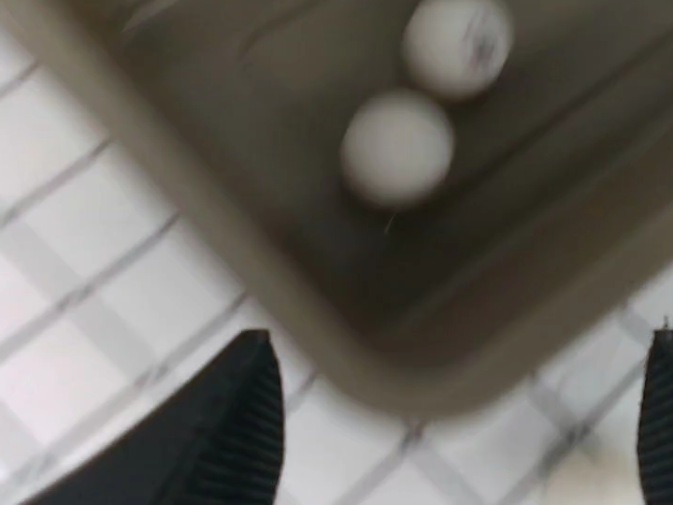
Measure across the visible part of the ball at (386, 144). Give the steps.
Actual size ≈ 4.0 cm
Edge pixels: (348, 127), (446, 172)
Size in pixels = sqrt((446 - 348)^2 + (172 - 127)^2) = 108 px
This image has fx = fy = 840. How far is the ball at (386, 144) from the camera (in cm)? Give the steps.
Depth = focal length * actual size / size in pixels = 840 * 4.0 / 108 = 31.1 cm
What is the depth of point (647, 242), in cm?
23.3
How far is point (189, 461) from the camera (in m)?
0.080
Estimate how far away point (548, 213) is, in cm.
32.6
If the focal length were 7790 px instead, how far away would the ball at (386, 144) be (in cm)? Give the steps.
Depth = focal length * actual size / size in pixels = 7790 * 4.0 / 108 = 288.5 cm
